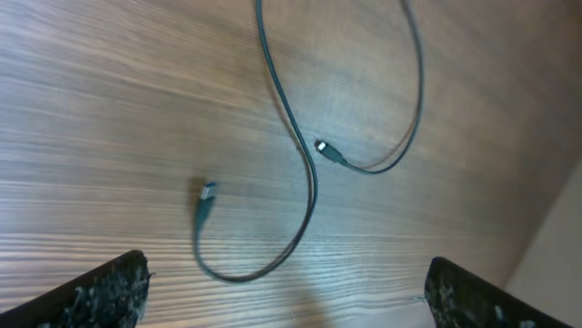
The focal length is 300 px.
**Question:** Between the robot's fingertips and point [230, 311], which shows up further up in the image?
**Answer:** the robot's fingertips

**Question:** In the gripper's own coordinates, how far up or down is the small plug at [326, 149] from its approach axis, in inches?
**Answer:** down: 1.8 in

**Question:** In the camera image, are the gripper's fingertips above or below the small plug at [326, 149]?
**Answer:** below

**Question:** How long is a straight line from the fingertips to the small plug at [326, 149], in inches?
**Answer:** roughly 8.3 in

